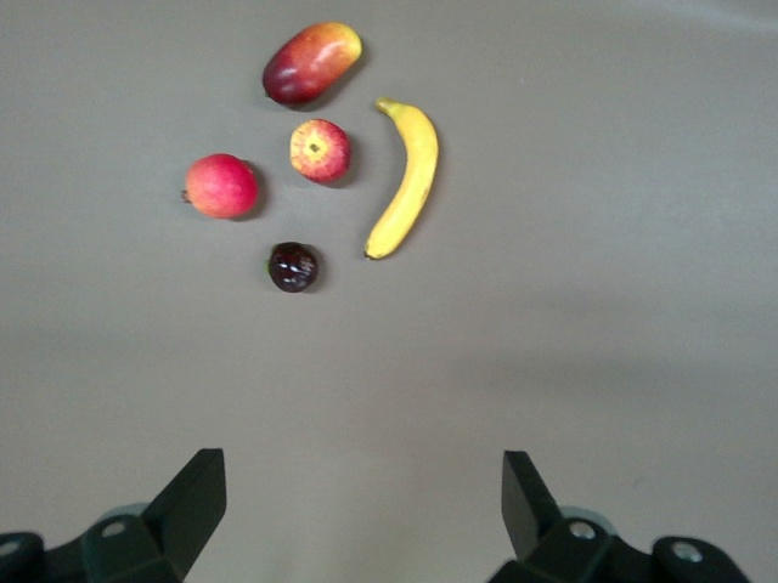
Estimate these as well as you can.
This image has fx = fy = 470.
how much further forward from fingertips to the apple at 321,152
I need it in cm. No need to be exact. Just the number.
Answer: 37
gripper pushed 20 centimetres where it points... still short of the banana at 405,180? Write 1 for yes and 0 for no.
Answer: 1
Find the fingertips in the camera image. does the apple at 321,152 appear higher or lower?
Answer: higher
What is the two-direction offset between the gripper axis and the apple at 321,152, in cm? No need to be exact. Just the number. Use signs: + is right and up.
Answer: [-7, 19]
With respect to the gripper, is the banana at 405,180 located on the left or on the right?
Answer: right
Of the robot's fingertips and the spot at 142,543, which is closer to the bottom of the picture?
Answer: the spot at 142,543
